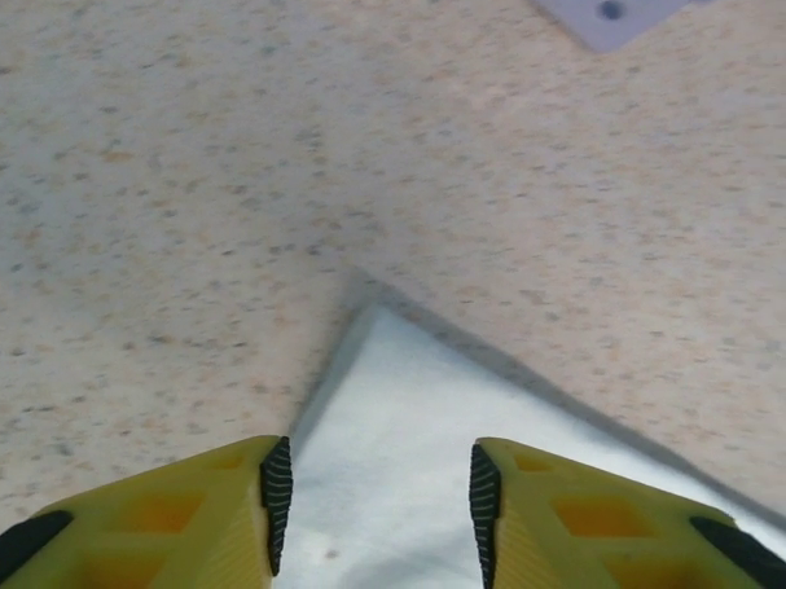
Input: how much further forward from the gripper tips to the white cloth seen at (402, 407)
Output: 0.064 m or so.
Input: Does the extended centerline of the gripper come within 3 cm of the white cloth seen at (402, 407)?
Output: No
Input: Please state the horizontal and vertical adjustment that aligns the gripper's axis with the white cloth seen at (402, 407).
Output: The gripper should go 0.008 m to the right and 0.043 m down.
